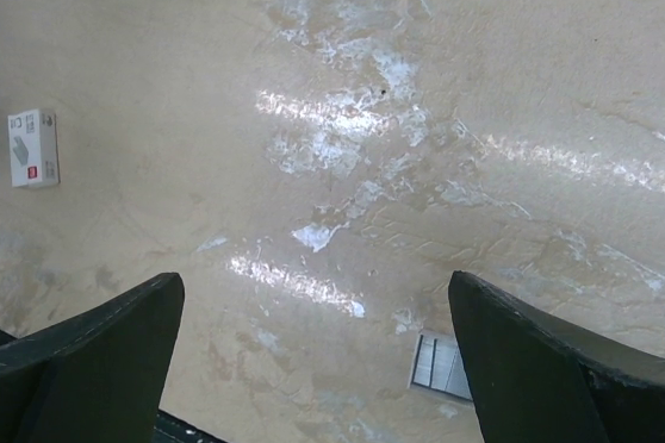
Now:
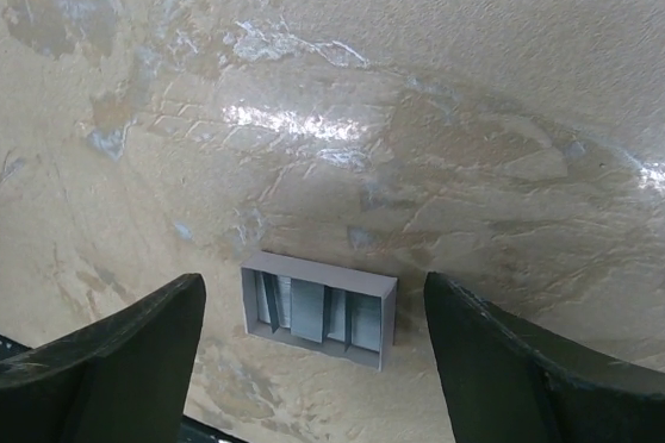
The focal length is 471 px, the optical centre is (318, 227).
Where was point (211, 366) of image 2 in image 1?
[343, 426]
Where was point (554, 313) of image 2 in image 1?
hidden
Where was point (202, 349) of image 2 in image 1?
[339, 409]
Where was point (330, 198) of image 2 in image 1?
hidden
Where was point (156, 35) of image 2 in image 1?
[385, 176]
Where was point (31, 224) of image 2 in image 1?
[209, 288]
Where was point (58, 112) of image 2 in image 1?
[280, 210]
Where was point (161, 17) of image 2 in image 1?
[393, 167]
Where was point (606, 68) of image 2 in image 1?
out of view
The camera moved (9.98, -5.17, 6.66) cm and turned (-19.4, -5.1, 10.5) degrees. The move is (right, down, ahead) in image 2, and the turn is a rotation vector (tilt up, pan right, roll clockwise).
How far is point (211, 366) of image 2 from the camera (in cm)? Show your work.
Same point in image 1: (343, 426)
Lens distortion: small
Corrected for the turn = (343, 426) rotated by (19.4, 5.1, -10.5) degrees = (402, 247)
Shift in x = 402 - 211 = 191 px
Pixels from centre = 402 - 318 = 84 px
Depth = (focal length * move right - pixels from centre * move ahead) / shift = (471 * 9.98 - 84 * 6.66) / 191 = (4700.58 - 559.44) / 191 = 4141.14 / 191 = 21.7 cm
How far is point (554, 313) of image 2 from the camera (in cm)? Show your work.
Same point in image 1: hidden, so can't triangulate
Depth ~ 13.8 cm
